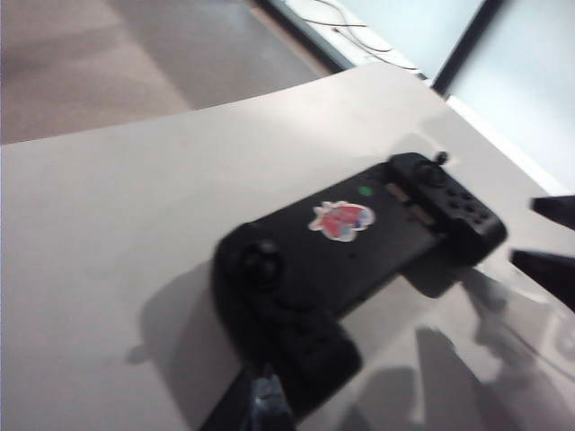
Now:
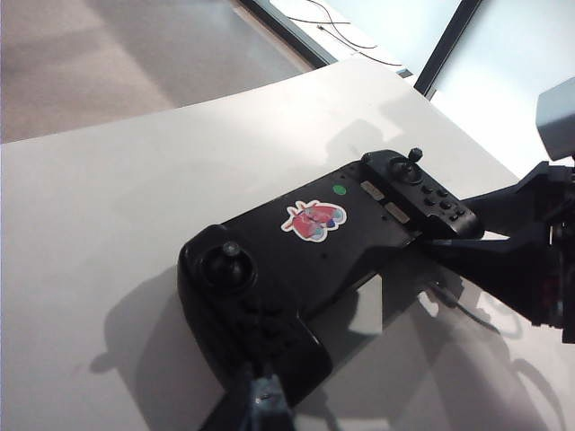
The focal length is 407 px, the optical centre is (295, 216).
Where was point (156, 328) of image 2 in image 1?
[189, 322]
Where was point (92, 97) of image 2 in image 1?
[110, 95]
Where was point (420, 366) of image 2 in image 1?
[445, 368]
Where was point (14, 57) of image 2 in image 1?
[34, 53]
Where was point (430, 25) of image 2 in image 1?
[447, 29]
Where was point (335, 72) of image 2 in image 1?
[358, 76]
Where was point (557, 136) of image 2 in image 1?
moved
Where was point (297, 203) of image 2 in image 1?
[324, 203]
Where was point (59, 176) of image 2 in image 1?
[94, 172]
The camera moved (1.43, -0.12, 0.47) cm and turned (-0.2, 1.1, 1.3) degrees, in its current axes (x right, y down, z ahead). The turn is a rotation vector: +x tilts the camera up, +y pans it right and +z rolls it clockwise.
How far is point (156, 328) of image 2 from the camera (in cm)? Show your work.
Match in image 1: (189, 322)
Lens distortion: small
Without the rotation = (189, 322) rotated by (0.2, -1.1, -1.3) degrees = (183, 324)
Shift in x = 183 - 156 = 27 px
Pixels from centre = 183 - 295 = -112 px
Depth = (focal length * move right - pixels from centre * move ahead) / shift = (407 * 1.43 - (-112) * 0.47) / 27 = (582.01 - (-52.64)) / 27 = 634.65 / 27 = 23.5 cm
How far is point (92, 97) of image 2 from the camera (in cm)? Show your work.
Match in image 1: (110, 95)
Lens distortion: small
Without the rotation = (110, 95) rotated by (0.2, -1.1, -1.3) degrees = (98, 97)
Shift in x = 98 - 92 = 6 px, too small to triangulate
Depth: about 136.7 cm
